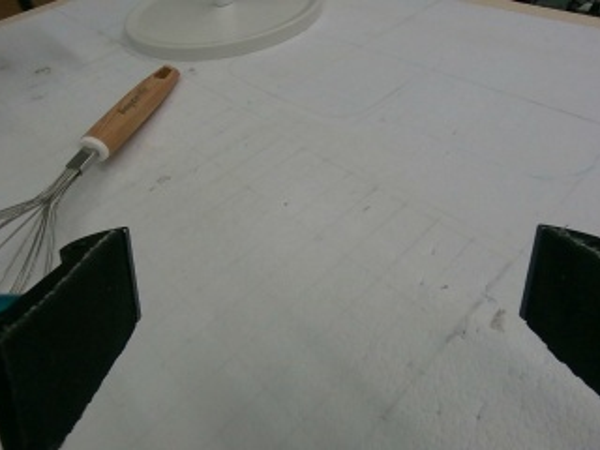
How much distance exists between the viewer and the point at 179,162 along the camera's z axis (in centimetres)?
25.3

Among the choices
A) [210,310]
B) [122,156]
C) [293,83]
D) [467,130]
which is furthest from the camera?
[293,83]

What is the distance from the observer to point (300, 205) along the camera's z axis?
212mm

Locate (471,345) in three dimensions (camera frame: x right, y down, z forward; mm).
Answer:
(63, 44, 151)

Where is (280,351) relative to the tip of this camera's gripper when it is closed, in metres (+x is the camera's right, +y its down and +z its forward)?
(-0.012, 0.040, 0.044)

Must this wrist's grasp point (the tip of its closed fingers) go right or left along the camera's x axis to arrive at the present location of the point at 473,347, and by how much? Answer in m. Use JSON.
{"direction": "right", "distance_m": 0.059}

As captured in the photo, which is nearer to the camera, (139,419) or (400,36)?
(139,419)

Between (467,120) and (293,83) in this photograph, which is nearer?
(467,120)

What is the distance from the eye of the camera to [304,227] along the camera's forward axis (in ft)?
0.656

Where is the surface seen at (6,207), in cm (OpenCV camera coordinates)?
(-18.1, -1.1, 24.1)

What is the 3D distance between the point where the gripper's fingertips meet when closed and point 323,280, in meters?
0.067

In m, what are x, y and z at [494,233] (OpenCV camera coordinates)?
(0.087, 0.004, 0.186)

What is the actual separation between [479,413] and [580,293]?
0.077 m

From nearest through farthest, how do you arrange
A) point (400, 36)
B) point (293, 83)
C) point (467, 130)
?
point (467, 130) < point (293, 83) < point (400, 36)

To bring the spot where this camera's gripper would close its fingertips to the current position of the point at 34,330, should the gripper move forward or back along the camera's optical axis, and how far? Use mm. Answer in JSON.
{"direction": "back", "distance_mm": 55}

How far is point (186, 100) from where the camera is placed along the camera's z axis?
12.13 inches

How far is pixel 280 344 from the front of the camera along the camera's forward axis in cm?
15.9

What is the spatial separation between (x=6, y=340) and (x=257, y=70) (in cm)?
31.1

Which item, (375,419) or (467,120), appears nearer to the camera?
(375,419)

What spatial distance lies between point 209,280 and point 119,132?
0.137 metres

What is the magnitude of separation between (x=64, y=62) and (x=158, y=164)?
22.6cm

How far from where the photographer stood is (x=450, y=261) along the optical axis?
0.177 m

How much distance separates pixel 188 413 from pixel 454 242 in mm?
131

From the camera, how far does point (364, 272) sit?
17.8 cm

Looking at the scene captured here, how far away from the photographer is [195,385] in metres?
0.151

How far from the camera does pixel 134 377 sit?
15.5 centimetres
